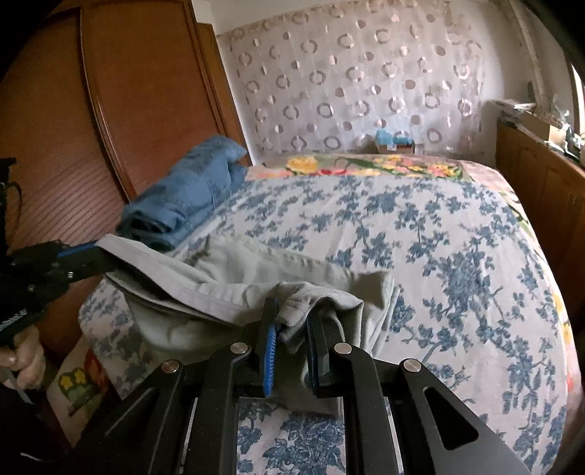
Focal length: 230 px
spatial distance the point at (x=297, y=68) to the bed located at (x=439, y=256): 200 centimeters
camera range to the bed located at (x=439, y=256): 22 centimeters
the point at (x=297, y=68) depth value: 148 centimeters
